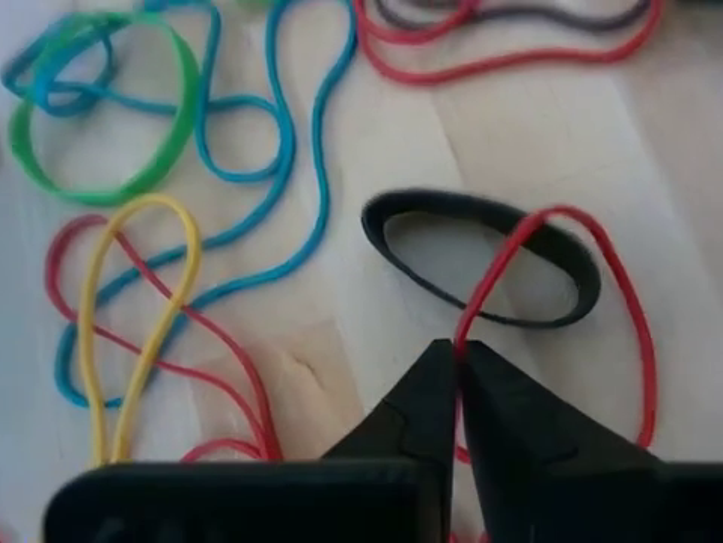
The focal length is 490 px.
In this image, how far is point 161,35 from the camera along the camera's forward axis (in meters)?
0.158

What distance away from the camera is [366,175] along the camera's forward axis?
5.22 inches

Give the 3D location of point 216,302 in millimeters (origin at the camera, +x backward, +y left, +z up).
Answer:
(-137, 39, -8)

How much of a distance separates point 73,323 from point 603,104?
0.515ft

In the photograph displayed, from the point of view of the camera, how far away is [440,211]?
0.121m

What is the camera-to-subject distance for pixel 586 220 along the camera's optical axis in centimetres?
11.2

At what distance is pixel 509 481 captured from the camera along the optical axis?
0.068m

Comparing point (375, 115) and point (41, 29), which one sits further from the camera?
point (41, 29)

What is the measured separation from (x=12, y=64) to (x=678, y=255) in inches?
8.08

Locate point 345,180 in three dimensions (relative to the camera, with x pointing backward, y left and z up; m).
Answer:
(-0.134, 0.004, 0.025)

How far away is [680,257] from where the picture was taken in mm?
109

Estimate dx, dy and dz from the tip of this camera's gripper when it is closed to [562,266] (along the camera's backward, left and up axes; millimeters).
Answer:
(-6, -27, 21)

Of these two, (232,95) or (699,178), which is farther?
(232,95)

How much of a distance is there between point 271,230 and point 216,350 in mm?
35

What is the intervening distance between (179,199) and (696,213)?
137 millimetres

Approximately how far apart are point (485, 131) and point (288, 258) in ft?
0.204

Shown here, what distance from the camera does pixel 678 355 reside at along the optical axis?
10.5cm

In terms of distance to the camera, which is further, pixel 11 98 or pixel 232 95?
pixel 11 98

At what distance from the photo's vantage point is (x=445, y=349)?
0.099 metres

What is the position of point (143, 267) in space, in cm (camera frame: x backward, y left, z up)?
(-14.2, 6.0, 0.1)

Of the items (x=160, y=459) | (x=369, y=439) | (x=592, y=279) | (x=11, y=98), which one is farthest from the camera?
(x=11, y=98)

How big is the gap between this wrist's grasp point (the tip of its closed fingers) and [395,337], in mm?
21

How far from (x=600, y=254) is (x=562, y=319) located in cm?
1.9

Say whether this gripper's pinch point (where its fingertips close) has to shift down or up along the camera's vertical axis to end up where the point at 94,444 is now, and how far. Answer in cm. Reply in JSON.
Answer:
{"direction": "down", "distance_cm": 2.6}

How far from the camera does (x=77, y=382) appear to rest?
0.144 metres

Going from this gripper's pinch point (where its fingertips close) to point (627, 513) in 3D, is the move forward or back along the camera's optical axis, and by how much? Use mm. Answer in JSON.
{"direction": "back", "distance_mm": 70}

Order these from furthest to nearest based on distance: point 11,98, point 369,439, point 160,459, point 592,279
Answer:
1. point 11,98
2. point 160,459
3. point 592,279
4. point 369,439
